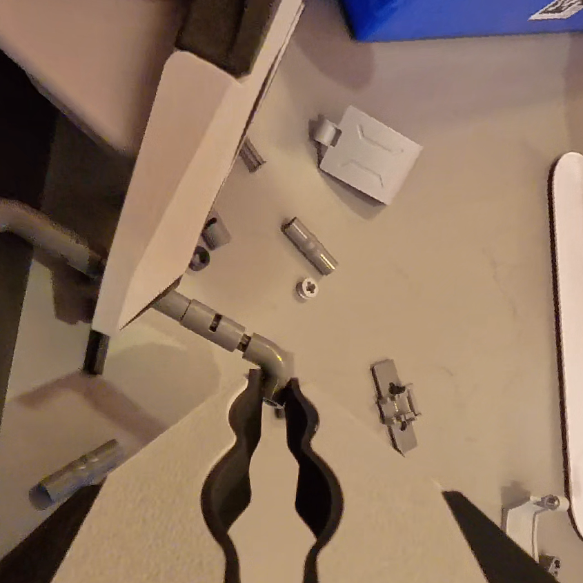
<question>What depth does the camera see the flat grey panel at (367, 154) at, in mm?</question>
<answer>239</answer>
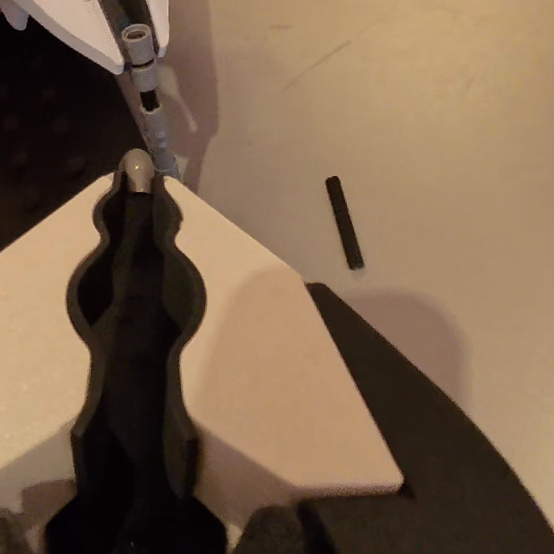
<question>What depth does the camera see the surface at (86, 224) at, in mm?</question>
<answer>102</answer>
